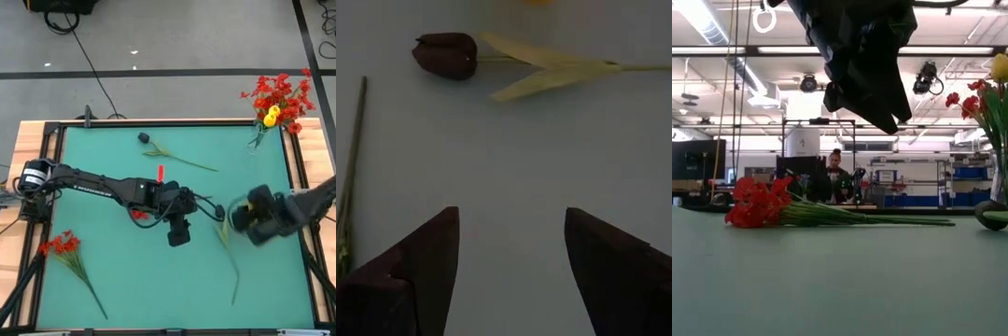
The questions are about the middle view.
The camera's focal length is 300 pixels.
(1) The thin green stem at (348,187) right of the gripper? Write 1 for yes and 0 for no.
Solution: 0
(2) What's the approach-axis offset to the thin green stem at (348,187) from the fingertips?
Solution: Looks like 3.9 in.
